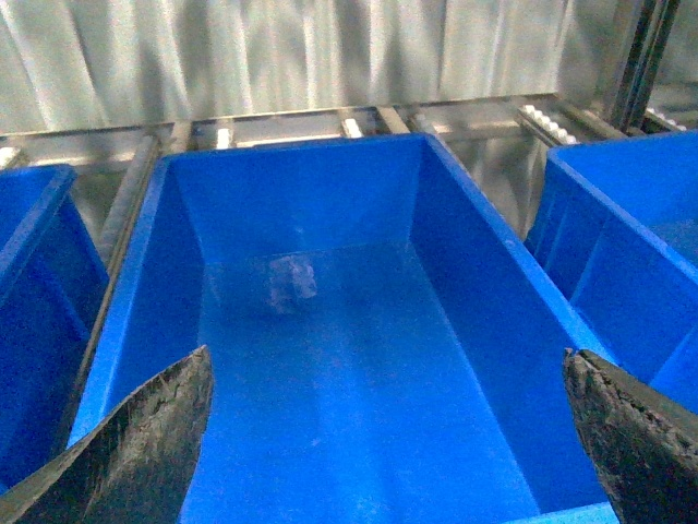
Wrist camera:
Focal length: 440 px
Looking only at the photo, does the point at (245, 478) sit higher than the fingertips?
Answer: No.
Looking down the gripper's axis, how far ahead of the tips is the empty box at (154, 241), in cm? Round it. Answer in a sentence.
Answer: To be level with the empty box at (154, 241), the gripper must still advance 33 cm.
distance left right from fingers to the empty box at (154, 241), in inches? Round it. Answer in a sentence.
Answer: Laterally, the empty box at (154, 241) lies away from the gripper tips by 8 in left.
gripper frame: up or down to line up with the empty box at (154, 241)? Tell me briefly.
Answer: It's down in the gripper's frame.
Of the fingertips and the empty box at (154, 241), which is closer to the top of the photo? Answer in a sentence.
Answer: The empty box at (154, 241) is closer to the top edge than the fingertips.
